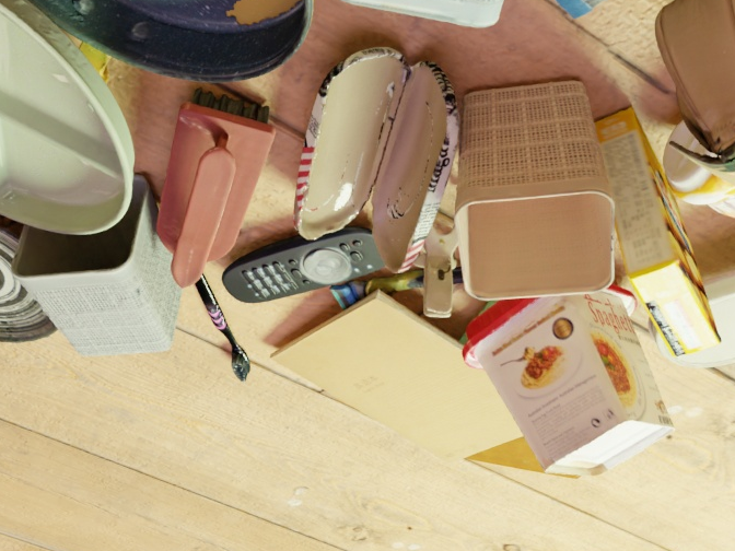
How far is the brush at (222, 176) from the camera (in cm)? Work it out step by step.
Edge pixels: (233, 96), (182, 287)
Real size parallel to the image plane ≈ 13.6 cm
Apparent size = √((233 - 182)² + (287 - 96)²) = 198 px
Focal length ≈ 1000 px
Depth = focal length · real size / apparent size = 1000 · 13.6 / 198 = 68.7 cm
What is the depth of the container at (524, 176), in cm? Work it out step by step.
Edge pixels: (533, 83), (533, 297)
Real size parallel to the image plane ≈ 13.4 cm
Apparent size = 297 - 83 = 214 px
Depth = focal length · real size / apparent size = 1000 · 13.4 / 214 = 62.6 cm
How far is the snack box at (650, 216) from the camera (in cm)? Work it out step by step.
Edge pixels: (608, 115), (690, 354)
Real size parallel to the image plane ≈ 15.8 cm
Apparent size = √((690 - 608)² + (354 - 115)²) = 253 px
Depth = focal length · real size / apparent size = 1000 · 15.8 / 253 = 62.5 cm
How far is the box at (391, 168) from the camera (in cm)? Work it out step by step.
Edge pixels: (382, 47), (318, 239)
Real size parallel to the image plane ≈ 13.1 cm
Apparent size = √((382 - 318)² + (239 - 47)²) = 202 px
Depth = focal length · real size / apparent size = 1000 · 13.1 / 202 = 64.9 cm
